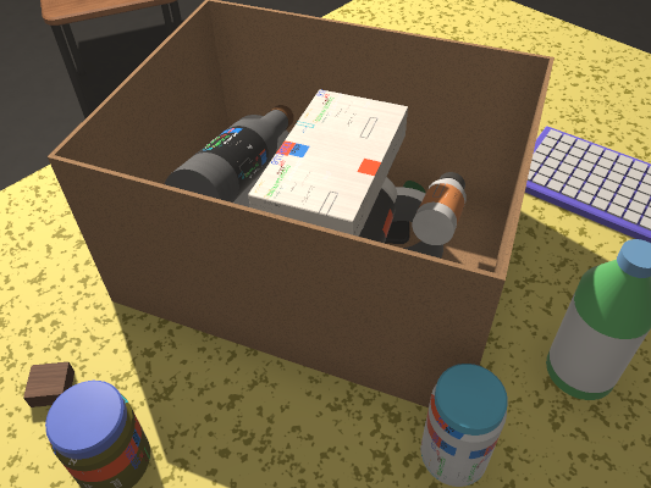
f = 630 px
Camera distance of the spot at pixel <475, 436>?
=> 506 mm
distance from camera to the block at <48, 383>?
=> 632 mm
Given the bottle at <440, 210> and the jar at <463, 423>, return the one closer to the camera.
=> the jar
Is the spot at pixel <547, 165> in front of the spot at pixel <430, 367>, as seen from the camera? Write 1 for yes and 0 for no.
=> 0
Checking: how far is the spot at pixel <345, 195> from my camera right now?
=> 553 mm
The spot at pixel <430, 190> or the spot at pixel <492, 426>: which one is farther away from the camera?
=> the spot at pixel <430, 190>
